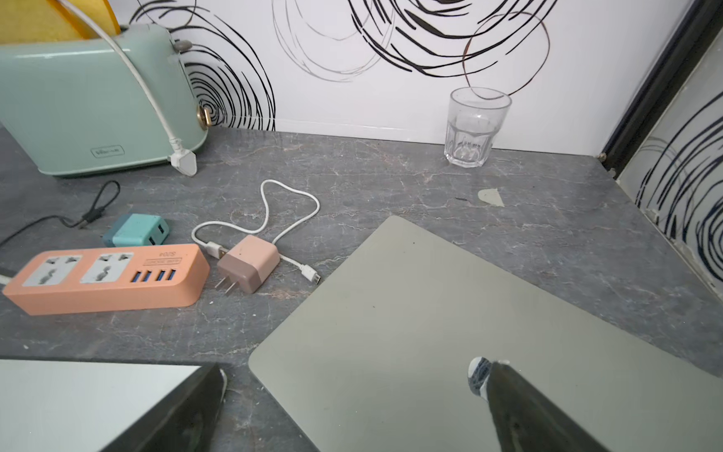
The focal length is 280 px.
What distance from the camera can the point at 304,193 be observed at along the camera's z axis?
0.378m

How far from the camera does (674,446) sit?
183 millimetres

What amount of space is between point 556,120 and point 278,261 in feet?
1.631

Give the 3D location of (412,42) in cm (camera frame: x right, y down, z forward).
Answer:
(8.2, -27.8, 44.8)

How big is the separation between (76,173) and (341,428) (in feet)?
1.608

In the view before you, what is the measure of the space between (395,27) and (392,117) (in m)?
0.134

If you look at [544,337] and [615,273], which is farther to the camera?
[615,273]

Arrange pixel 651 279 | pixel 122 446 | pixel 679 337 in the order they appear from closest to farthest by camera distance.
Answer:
pixel 122 446
pixel 679 337
pixel 651 279

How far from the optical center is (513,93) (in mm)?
462

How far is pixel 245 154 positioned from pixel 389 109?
0.268 metres

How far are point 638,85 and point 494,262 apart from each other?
38.0cm

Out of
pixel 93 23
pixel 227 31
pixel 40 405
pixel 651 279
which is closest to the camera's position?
pixel 40 405

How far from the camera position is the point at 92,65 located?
33.0 centimetres

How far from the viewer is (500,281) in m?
0.276

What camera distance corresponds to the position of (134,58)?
34.2 cm

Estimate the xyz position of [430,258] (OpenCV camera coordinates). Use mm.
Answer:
(72, 32, 295)

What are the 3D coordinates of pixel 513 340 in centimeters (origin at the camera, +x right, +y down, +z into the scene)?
(12.4, 8.7, 23.3)

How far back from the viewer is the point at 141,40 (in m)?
0.347

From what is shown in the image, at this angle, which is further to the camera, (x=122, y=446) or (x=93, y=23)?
(x=93, y=23)

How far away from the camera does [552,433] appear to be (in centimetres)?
6.8

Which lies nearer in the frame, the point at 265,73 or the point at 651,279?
the point at 651,279

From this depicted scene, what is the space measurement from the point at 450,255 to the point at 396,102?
0.319m

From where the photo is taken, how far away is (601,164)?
1.603 feet
